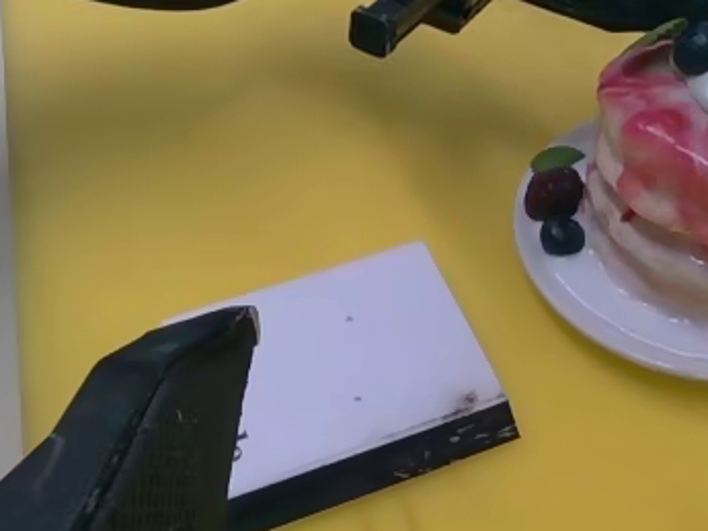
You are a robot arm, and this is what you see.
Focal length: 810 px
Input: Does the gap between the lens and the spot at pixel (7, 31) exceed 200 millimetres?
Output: yes
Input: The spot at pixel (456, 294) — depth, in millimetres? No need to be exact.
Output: 259
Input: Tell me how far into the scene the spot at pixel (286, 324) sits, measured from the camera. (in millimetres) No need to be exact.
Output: 252
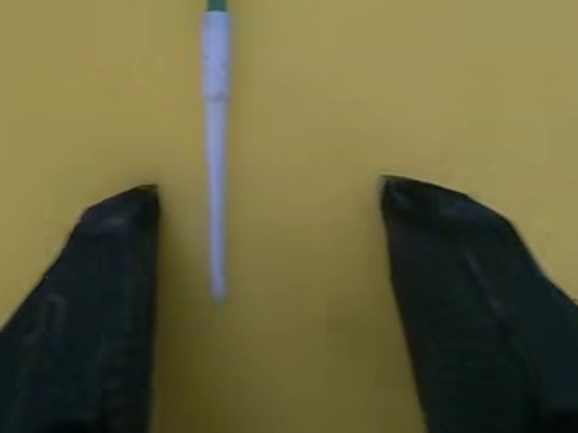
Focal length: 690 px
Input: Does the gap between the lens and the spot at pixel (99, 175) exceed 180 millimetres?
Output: no
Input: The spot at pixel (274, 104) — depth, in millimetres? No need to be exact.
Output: 110
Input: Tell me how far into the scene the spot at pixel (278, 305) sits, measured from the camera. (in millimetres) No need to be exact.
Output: 101
